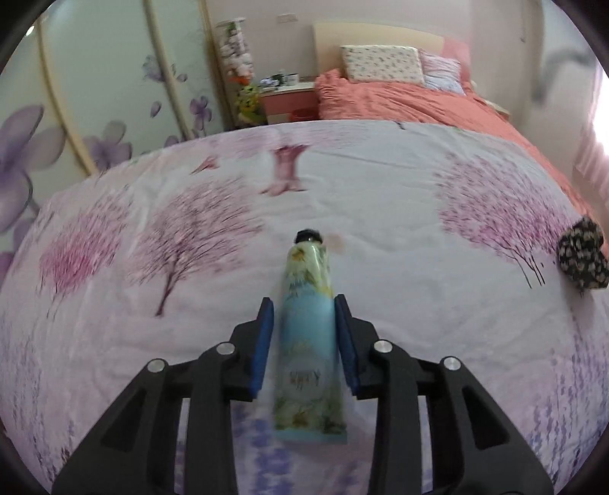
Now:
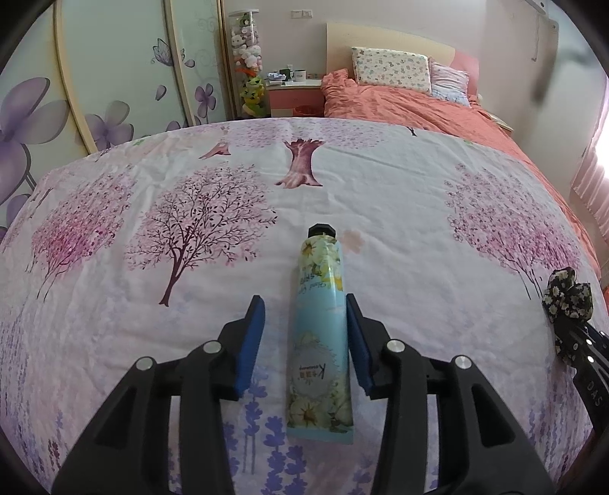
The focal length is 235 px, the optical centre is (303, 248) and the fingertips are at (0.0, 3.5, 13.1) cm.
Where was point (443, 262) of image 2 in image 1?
[432, 258]
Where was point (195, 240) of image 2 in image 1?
[186, 253]
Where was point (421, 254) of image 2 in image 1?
[409, 251]
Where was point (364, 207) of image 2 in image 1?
[349, 208]
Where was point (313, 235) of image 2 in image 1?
[300, 240]
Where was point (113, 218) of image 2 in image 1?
[112, 238]
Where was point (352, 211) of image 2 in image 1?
[336, 213]
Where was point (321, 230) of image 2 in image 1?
[308, 235]
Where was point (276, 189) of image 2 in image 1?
[261, 197]
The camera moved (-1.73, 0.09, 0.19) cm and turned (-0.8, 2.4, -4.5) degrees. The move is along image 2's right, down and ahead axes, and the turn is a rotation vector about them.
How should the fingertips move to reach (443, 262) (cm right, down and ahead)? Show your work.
Match in image 1: (432, 258)
Lens distortion: too large to triangulate
Estimated depth ≈ 14.2 cm
Right of the camera ≈ 9.7 cm
Down from the camera ≈ 1.0 cm
From the fingertips = (right, down, depth) - fingertips = (9.7, 1.0, 14.2) - (0.0, 3.5, 13.1) = (9.7, -2.5, 1.1) cm
Between the fingers? no
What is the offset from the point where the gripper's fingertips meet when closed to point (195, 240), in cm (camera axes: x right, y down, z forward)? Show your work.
Match in image 1: (186, 253)
Lens distortion: too large to triangulate
Estimated depth ≈ 15.7 cm
Right of the camera ≈ -7.8 cm
Down from the camera ≈ -0.6 cm
From the fingertips = (right, down, depth) - fingertips = (-7.8, -0.6, 15.7) - (0.0, 3.5, 13.1) = (-7.8, -4.1, 2.6) cm
Between the fingers? no
